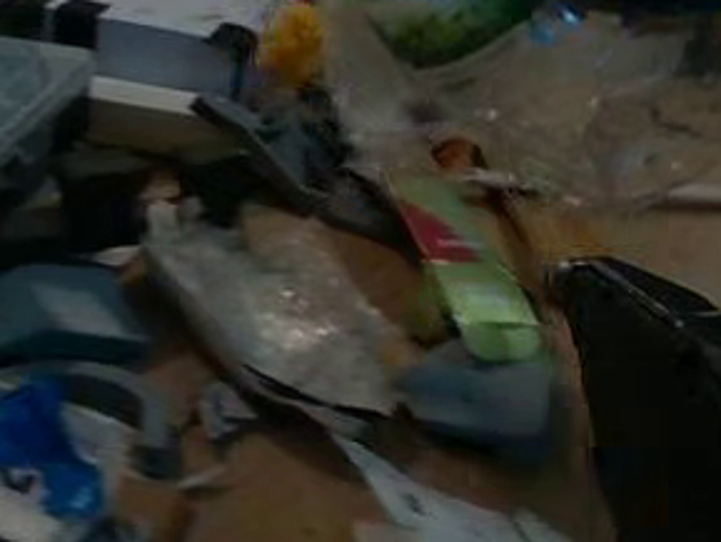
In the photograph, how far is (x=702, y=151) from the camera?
0.856 feet

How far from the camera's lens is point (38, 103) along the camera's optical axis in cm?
41.2

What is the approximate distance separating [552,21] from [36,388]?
0.521 ft

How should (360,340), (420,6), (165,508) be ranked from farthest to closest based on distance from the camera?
(360,340), (165,508), (420,6)

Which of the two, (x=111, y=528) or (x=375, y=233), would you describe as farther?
(x=375, y=233)

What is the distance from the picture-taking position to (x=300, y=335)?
342mm

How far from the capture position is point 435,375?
343 mm

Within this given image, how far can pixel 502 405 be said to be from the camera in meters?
0.335

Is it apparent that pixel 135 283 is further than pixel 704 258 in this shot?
No

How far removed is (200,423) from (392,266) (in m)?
0.132

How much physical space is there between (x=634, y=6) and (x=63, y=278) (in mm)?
207

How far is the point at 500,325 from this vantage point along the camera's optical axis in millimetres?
355

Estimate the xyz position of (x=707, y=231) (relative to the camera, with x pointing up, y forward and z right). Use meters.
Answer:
(0.020, 0.485, 0.153)

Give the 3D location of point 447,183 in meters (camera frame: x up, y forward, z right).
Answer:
(0.039, 0.456, 0.037)

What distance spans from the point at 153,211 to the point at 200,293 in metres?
0.046

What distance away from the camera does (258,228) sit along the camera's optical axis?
0.412 m

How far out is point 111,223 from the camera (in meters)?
0.365

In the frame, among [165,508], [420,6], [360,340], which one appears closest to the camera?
[420,6]

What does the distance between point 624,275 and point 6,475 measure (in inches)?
7.23

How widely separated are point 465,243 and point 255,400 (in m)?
0.105

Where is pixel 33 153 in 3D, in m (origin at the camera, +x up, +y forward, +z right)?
(0.048, 0.398, -0.133)

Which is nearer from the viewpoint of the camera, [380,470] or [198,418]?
[380,470]

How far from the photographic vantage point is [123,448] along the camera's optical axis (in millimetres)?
292
